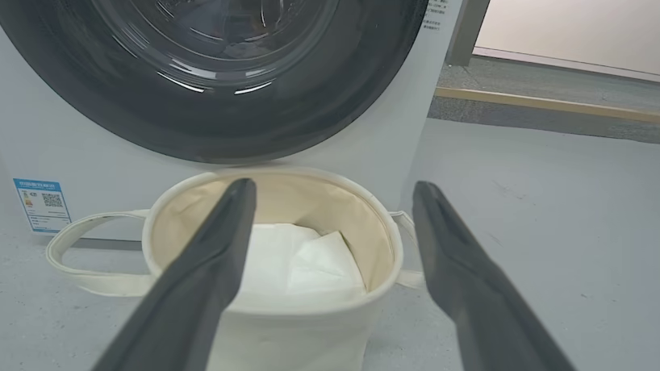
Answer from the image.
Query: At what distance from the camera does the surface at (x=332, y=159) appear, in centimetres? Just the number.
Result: 62.1
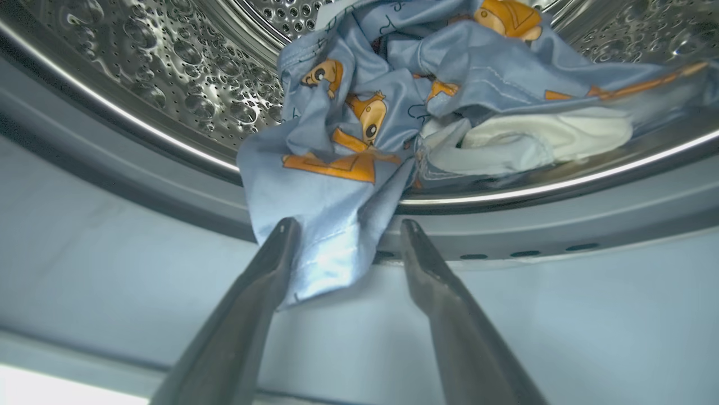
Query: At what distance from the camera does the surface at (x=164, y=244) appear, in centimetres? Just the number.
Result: 12.2
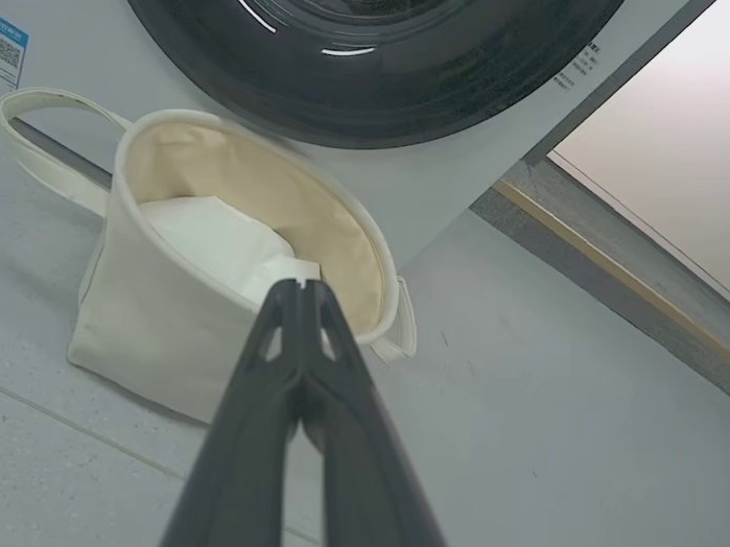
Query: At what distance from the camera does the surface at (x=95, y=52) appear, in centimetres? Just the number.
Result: 55.6
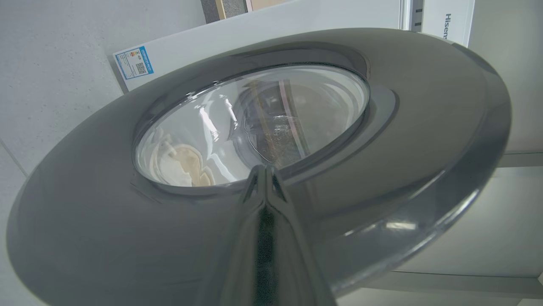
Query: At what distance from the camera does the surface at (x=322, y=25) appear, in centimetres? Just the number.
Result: 40.6
